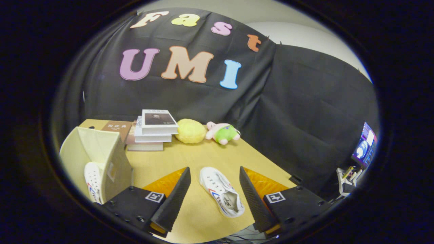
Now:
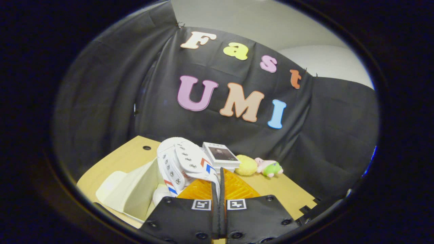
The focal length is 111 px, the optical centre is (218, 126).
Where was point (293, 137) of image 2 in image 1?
[253, 99]
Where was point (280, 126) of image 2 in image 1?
[235, 86]
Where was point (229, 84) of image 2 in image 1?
[171, 48]
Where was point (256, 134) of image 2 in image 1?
[207, 96]
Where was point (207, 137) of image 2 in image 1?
[152, 105]
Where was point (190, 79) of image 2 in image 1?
[132, 51]
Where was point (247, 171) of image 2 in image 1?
[190, 137]
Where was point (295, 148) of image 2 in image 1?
[257, 112]
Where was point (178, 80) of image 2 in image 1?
[120, 56]
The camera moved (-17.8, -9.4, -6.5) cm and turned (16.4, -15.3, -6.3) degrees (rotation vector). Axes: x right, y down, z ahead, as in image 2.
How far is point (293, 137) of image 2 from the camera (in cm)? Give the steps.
In image 1: (253, 99)
Lens distortion: too large to triangulate
Estimated depth ≈ 100.2 cm
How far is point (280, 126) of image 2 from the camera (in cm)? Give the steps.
In image 1: (235, 86)
Lens distortion: too large to triangulate
Estimated depth ≈ 96.0 cm
